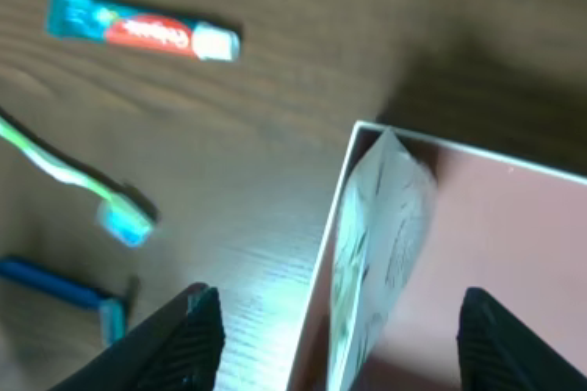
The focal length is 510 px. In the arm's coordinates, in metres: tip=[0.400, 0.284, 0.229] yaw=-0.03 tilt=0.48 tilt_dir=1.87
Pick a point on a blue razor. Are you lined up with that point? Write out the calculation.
Blue razor: at (49, 283)
Spot straight below the gripper: (396, 203)
Error right in the picture ≈ -0.247 m
Error up in the picture ≈ -0.063 m
Picture right, in the arm's axes = (cos(yaw), sin(yaw)) = (cos(-0.03), sin(-0.03)) = (1.000, -0.030)
Picture up, in the arm's axes = (-sin(yaw), cos(yaw)) = (0.030, 1.000)
Move = error right × picture right + error up × picture up = -0.247 × (1.000, -0.030) + (-0.063) × (0.030, 1.000) = (-0.249, -0.056) m
Target = tip + move = (0.400, 0.284) + (-0.249, -0.056) = (0.151, 0.228) m
Length of the move = √((-0.249)² + (-0.056)²) = 0.255 m
Lined up (within 0.02 m)? 0.255 ≥ 0.02, so no
